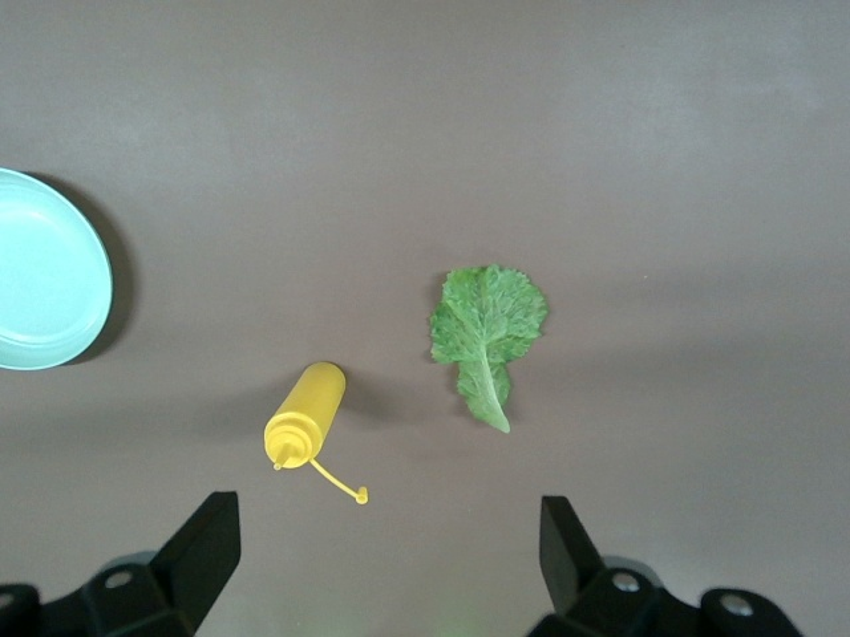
**Viewing the camera frame correctly, on which side of the gripper is the leaf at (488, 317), left or right?**
right

**In the camera's view, which direction should the gripper travel to get farther from the leaf, left or right?**
left

**If the image is read out row by row starting from the top, is the yellow squeeze bottle at (299, 425) reached before the leaf?**
no

**In the camera image, which side of the yellow squeeze bottle at (299, 425), left or right, is the one nearer the gripper?**
right

